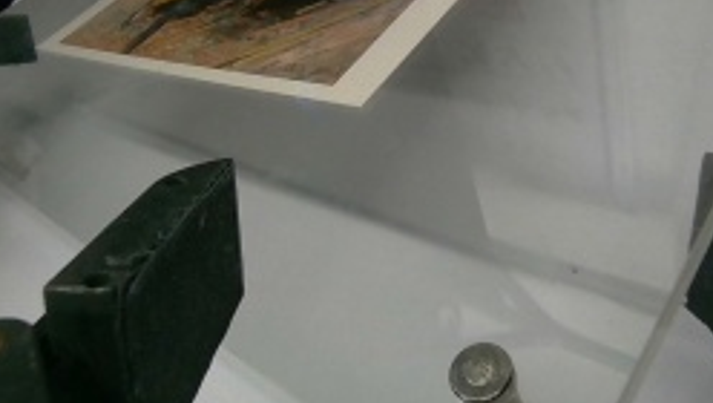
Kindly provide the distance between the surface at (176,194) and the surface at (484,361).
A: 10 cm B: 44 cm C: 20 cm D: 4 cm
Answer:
D
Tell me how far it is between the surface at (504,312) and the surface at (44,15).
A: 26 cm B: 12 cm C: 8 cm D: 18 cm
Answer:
A
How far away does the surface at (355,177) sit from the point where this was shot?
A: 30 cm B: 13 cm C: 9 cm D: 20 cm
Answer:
D
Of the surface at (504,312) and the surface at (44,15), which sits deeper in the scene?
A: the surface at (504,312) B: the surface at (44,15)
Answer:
B
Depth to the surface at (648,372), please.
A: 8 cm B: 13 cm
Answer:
B
